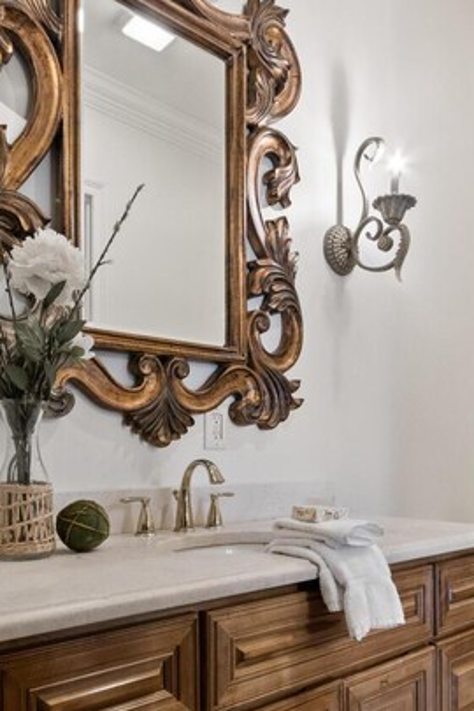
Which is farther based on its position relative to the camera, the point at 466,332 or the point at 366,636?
the point at 466,332

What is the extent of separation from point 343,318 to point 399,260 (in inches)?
9.9

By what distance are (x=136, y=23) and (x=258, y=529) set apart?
4.00 ft

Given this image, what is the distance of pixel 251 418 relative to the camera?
1.74m

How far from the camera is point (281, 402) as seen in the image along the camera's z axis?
1815 millimetres

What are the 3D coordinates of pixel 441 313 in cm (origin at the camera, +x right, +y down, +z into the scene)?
(77, -13, 247)

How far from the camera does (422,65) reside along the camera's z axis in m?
2.54

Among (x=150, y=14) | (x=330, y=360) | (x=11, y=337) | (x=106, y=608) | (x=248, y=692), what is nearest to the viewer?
(x=106, y=608)

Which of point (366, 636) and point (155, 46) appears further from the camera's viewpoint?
point (155, 46)

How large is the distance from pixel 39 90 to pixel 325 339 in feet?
3.35

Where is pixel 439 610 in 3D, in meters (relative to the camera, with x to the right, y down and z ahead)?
(0.45, 0.58, 1.34)

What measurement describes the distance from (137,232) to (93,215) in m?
0.12

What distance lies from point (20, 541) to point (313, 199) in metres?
1.39

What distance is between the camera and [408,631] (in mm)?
1252

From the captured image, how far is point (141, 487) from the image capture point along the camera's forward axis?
4.88 feet

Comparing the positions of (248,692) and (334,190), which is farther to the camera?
(334,190)

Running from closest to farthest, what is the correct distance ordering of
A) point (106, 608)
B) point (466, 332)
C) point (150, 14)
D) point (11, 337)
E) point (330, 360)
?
point (106, 608) < point (11, 337) < point (150, 14) < point (330, 360) < point (466, 332)

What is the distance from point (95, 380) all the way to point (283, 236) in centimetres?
75

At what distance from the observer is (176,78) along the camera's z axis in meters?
1.74

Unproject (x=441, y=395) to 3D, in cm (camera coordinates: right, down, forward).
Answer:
(77, 18, 242)

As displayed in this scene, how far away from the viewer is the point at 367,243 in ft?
7.12

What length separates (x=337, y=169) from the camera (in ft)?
7.02

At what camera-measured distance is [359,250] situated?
2.12 meters
